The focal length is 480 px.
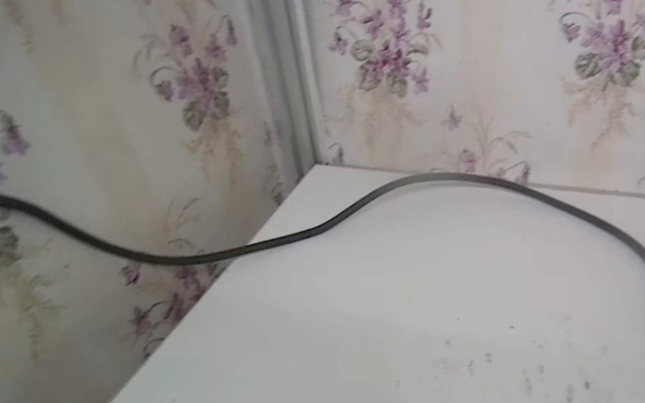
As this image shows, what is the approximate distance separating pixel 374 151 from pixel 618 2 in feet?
0.94

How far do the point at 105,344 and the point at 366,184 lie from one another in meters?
0.26

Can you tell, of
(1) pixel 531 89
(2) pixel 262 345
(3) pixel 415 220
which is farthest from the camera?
(1) pixel 531 89

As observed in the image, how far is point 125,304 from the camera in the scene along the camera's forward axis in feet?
1.34

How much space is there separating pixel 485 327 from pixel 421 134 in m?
0.28

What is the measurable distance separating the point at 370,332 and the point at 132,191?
205mm

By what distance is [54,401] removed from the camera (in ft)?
1.18

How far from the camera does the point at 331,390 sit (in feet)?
0.97

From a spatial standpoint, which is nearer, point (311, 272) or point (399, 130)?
point (311, 272)

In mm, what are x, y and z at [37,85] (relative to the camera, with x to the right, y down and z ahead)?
(-158, -59, 346)

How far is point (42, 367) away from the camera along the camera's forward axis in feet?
1.16

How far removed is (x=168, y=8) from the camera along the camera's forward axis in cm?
43.2

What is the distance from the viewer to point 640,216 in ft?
1.26

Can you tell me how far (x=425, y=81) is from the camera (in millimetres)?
523

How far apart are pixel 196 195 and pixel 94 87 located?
0.12m

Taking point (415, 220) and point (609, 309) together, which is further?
point (415, 220)

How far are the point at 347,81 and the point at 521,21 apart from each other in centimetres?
19.5

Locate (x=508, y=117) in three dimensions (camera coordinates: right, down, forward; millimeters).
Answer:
(196, -84, 492)

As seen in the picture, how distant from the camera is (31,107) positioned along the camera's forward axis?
34.3cm

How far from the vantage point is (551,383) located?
0.26 m

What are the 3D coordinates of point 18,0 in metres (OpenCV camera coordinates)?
(-0.159, -0.100, 0.337)

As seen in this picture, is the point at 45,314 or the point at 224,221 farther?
the point at 224,221

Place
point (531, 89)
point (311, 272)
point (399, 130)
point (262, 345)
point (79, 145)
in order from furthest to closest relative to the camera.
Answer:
1. point (399, 130)
2. point (531, 89)
3. point (311, 272)
4. point (79, 145)
5. point (262, 345)
